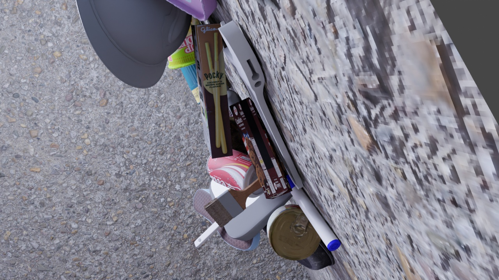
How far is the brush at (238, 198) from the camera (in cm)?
54.1
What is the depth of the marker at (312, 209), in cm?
52.6
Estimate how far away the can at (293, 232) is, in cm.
59.0
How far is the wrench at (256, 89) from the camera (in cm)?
44.9
